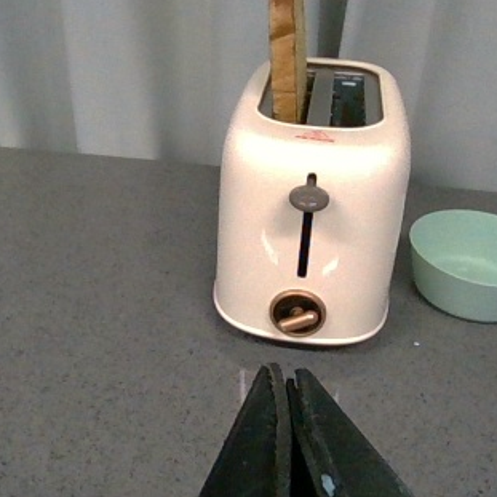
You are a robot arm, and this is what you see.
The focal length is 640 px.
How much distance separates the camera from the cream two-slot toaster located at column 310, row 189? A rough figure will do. about 38 cm
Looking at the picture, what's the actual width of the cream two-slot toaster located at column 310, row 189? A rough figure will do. about 12 cm
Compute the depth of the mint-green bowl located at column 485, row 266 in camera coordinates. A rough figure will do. about 57 cm
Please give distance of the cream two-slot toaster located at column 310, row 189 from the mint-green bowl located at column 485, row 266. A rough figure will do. about 27 cm
